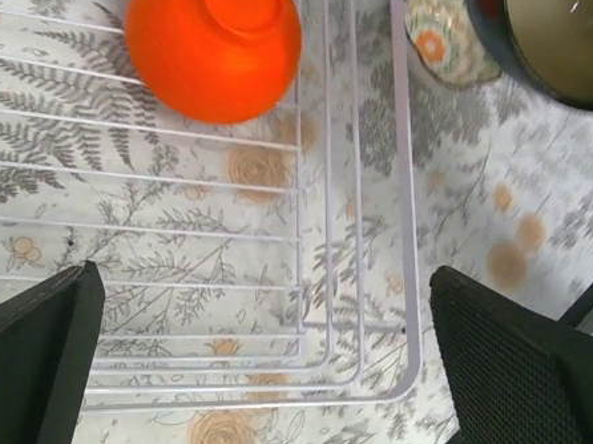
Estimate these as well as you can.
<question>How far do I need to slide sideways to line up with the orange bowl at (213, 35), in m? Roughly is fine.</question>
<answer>0.03 m to the left</answer>
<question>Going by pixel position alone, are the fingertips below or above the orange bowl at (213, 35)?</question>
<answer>below</answer>
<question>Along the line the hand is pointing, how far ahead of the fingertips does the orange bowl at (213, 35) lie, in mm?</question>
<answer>approximately 188 mm</answer>
